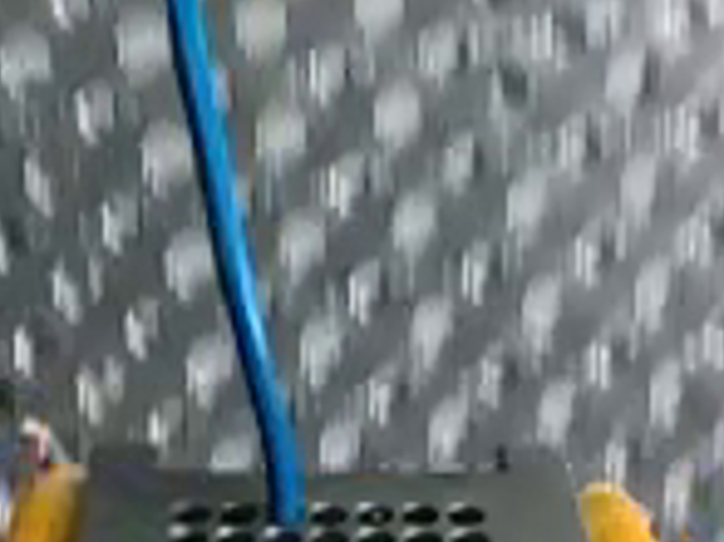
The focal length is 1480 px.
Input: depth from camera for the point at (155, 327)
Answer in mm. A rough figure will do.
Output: About 257 mm.
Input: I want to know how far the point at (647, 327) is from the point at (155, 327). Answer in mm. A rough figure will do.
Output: The distance is about 87 mm.
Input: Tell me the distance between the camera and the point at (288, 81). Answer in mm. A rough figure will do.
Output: 249 mm or so.
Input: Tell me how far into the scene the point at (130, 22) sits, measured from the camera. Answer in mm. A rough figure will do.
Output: That's 245 mm.
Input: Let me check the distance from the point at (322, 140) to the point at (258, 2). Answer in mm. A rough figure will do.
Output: Roughly 25 mm in a straight line.
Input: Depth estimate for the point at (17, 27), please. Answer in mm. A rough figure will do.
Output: Estimated at 244 mm.
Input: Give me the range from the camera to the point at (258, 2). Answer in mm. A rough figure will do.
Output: Roughly 245 mm.
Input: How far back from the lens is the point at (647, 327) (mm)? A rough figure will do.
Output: It's about 263 mm away.
